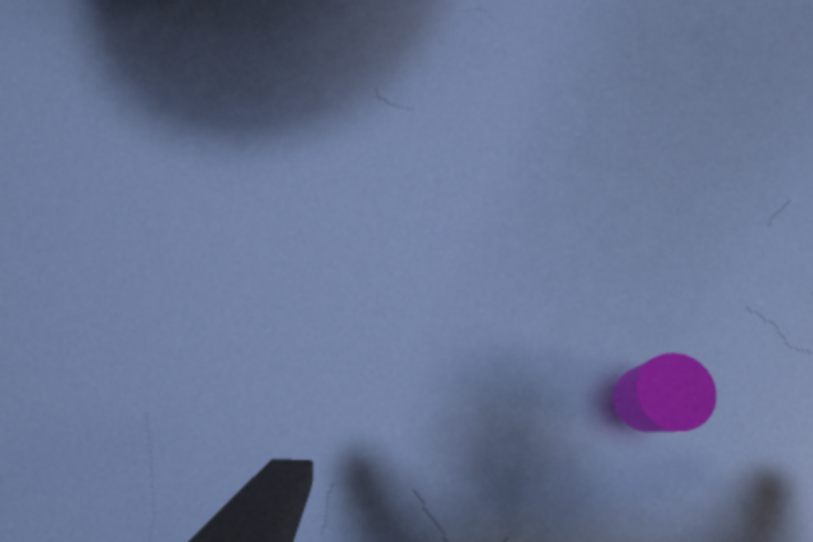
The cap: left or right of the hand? Right
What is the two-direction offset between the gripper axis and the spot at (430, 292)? 2.5 cm to the left, 2.7 cm up
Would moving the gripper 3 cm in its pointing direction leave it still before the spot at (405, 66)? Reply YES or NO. YES
